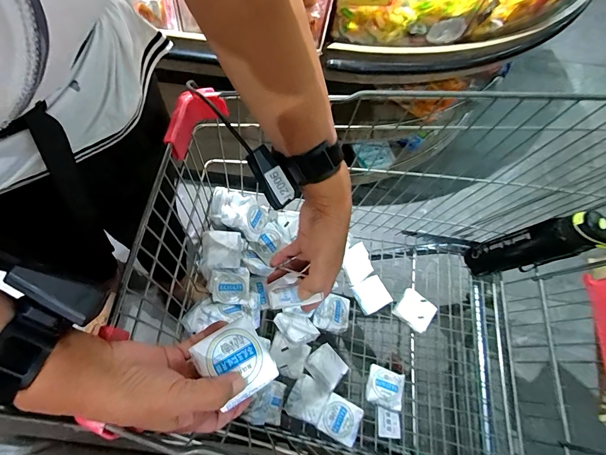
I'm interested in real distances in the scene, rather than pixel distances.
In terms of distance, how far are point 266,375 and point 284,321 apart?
29.1 centimetres

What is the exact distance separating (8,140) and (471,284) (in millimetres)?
819

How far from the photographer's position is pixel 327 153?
1.227 feet

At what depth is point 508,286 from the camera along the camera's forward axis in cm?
75.1

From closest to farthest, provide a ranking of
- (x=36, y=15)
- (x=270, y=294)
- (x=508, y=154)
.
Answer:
1. (x=36, y=15)
2. (x=270, y=294)
3. (x=508, y=154)

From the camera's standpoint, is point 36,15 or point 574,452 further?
point 574,452

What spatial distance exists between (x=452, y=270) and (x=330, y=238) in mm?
493

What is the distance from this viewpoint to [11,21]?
0.503ft

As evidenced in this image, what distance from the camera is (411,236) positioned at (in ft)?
2.589

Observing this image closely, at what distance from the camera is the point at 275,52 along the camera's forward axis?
0.310 metres

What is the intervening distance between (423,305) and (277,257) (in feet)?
1.177

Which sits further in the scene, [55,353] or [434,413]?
[434,413]

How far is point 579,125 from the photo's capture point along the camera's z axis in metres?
0.491

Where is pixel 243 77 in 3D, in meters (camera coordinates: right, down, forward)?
(-0.059, -0.144, 0.332)

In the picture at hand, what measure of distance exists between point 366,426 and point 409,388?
0.109 m

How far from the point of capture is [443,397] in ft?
2.245

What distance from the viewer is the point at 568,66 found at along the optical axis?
165.2 cm

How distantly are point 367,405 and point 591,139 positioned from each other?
0.523 m

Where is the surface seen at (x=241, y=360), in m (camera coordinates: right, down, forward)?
(-0.059, 0.124, 0.321)

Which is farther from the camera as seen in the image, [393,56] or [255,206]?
[393,56]

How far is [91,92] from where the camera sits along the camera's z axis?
12.06 inches

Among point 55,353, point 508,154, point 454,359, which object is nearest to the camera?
point 55,353

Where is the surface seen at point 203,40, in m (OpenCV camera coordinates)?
(-0.211, -0.390, 0.713)
